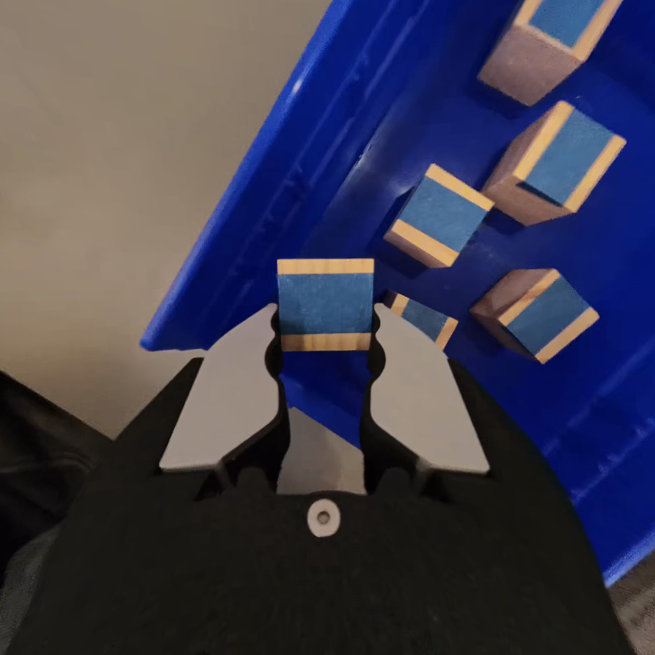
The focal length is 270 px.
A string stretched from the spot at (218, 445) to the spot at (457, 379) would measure 7 cm.
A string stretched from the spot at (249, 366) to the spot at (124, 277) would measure 18 cm.
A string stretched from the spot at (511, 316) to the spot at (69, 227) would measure 30 cm.
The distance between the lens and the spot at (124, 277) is 21 cm.
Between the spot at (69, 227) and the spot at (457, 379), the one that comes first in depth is the spot at (457, 379).
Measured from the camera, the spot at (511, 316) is 16 cm away.
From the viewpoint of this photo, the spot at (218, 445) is 7 cm away.
